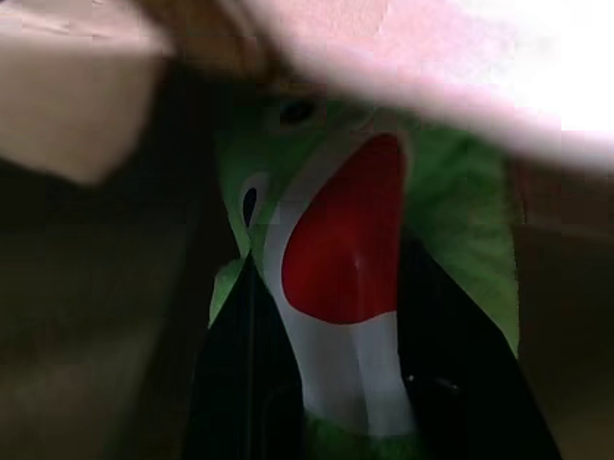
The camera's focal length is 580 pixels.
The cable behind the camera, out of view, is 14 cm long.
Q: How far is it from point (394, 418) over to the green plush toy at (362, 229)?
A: About 0.022 m.
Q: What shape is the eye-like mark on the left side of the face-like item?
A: A narrow oval
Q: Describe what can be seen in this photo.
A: A green item with a cartoon-like face, including a large red patch with a white border, sits in the middle of a dim scene. Two black gripper fingers reach in from the bottom. Blurry pinkish and tan surfaces cross the top, and the sides are dark brown.
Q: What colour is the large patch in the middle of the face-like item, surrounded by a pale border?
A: The large patch is red.
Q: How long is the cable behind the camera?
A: The cable is 14 cm long.
